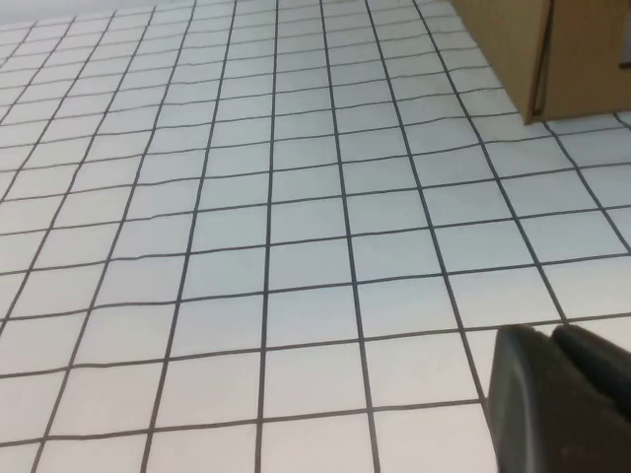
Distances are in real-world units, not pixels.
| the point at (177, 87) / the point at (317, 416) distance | 29.7 centimetres |
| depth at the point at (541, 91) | 33.5 centimetres |
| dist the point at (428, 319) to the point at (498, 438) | 13.4 centimetres |
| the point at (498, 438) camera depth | 11.1 centimetres |
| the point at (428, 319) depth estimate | 24.4 centimetres |
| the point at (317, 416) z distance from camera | 21.5 centimetres |
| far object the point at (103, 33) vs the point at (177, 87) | The point at (103, 33) |
